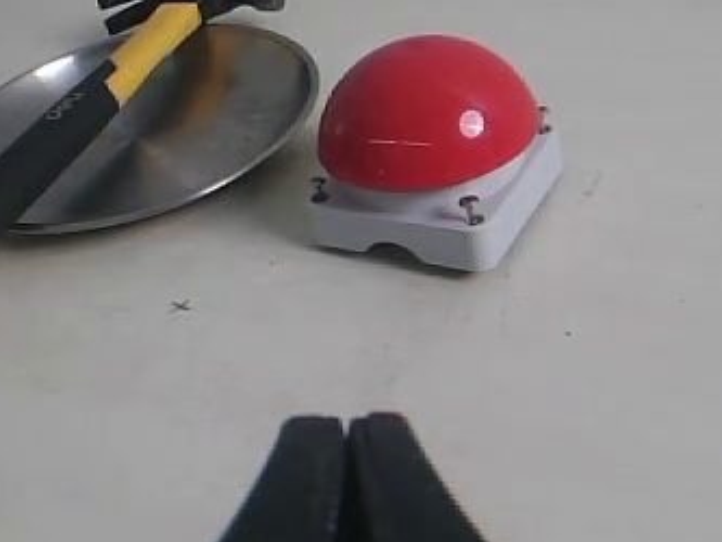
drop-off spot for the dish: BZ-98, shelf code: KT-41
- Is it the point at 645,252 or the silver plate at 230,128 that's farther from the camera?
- The silver plate at 230,128.
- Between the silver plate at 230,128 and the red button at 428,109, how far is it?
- 17.1 cm.
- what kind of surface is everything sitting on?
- it's all on a pale, off-white flat surface with a few small dark marks.
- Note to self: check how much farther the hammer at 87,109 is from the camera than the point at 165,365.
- 9.6 cm.
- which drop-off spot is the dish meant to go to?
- the dish should go to drop-off spot BZ-98.
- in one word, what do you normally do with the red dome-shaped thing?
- press
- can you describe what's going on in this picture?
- a big red dome button on a white base sits near a round silver metal dish. a hammer with a black and yellow handle is lying across the dish. the dark tips of a gripper poke in at the bottom.
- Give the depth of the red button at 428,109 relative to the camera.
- 41.2 cm.
